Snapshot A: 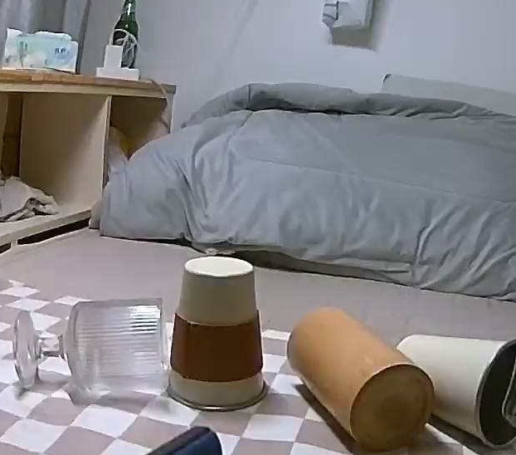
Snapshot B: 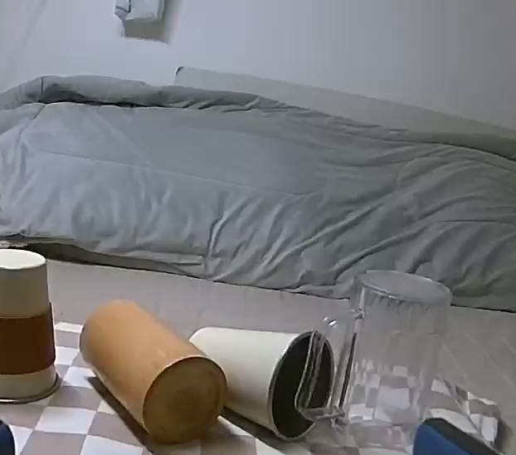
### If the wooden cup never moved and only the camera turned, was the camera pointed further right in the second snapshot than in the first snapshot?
yes

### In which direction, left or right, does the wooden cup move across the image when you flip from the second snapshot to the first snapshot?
right

